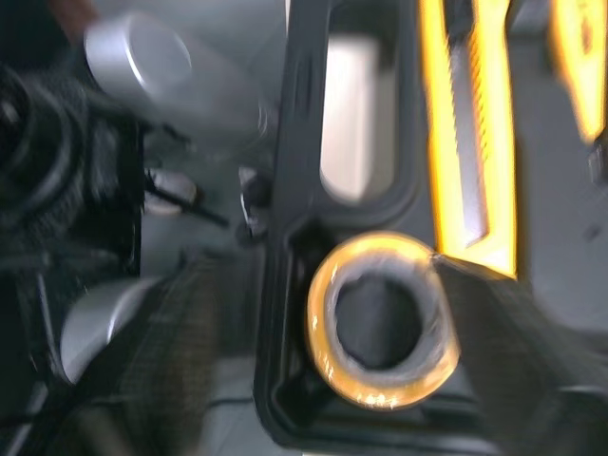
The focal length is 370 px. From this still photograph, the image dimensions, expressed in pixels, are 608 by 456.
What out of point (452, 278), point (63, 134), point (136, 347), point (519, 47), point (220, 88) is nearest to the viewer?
point (136, 347)

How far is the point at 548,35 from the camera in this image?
0.14 m

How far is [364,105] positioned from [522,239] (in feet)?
0.26

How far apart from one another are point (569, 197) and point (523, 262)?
0.03 meters

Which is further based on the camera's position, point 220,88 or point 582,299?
point 220,88

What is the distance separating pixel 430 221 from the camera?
12.8 cm

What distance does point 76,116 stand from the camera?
0.26m

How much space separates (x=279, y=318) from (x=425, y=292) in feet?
0.15

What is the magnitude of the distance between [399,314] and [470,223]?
39 millimetres

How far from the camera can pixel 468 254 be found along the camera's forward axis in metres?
0.12

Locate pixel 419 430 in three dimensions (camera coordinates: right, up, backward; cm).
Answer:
(3.3, -5.8, -10.8)

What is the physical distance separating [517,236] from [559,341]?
71mm

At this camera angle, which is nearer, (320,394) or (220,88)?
(320,394)

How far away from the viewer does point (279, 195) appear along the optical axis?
12.1 cm

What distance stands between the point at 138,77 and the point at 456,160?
0.26 meters

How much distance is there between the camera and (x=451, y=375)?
0.377ft

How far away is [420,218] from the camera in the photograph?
0.417 feet

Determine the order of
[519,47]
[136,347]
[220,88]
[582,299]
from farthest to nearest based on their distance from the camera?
[220,88], [519,47], [582,299], [136,347]

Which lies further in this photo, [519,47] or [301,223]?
[519,47]

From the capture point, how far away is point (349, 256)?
116 millimetres

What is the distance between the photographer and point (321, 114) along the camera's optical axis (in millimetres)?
129

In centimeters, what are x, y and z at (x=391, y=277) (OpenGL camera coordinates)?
(2.8, -1.6, -12.2)

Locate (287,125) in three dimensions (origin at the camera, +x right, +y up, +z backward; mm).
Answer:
(-7, 35, -126)
